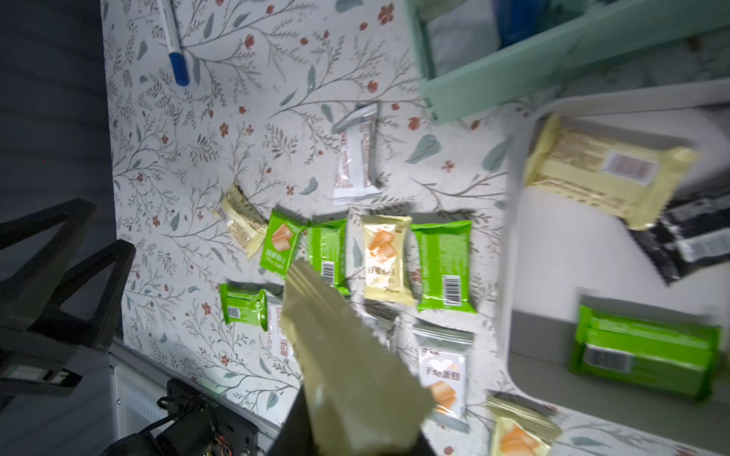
* **Euclidean distance the yellow packet located at (605, 169) to the green packet located at (643, 355) (m):** 0.123
* **depth of the green packet located at (643, 355) (m):** 0.176
* **closest to lens, the yellow packet located at (605, 169) or the point at (373, 325):** yellow packet located at (605, 169)
